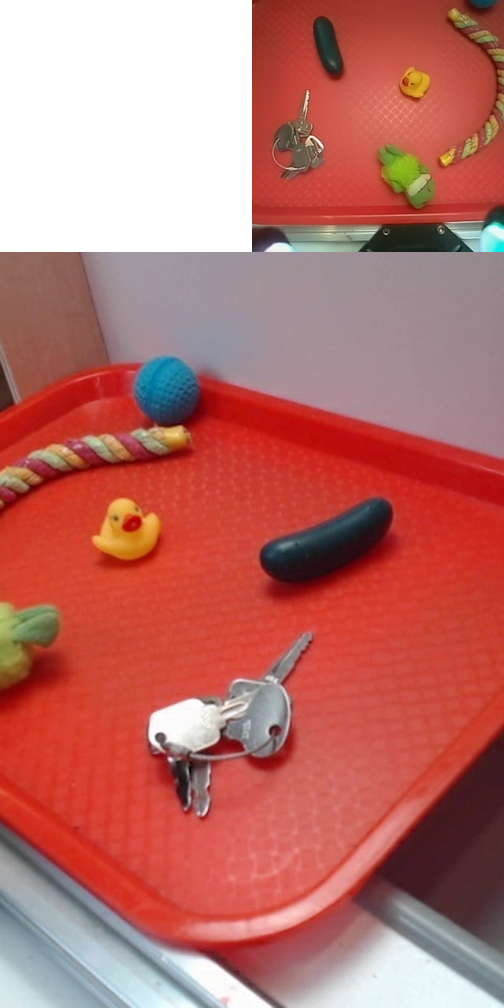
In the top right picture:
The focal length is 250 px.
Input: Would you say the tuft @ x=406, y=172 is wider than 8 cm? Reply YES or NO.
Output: NO.
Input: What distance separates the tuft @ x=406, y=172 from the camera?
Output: Close to 253 mm.
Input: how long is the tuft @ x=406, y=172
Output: It comes to about 73 mm.
